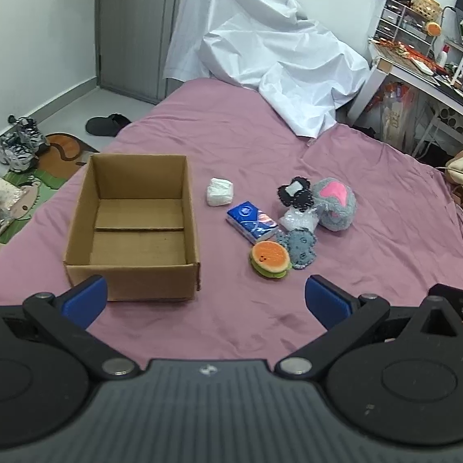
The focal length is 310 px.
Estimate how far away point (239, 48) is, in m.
0.840
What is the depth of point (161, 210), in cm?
48.9
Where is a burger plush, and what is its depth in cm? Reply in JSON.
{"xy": [270, 259], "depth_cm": 41.8}
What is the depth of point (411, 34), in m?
0.759
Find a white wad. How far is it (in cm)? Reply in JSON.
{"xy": [219, 192], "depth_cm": 50.7}
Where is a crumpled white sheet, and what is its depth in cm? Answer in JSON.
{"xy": [268, 55], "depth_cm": 87.8}
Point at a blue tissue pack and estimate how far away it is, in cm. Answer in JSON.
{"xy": [250, 221], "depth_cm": 46.9}
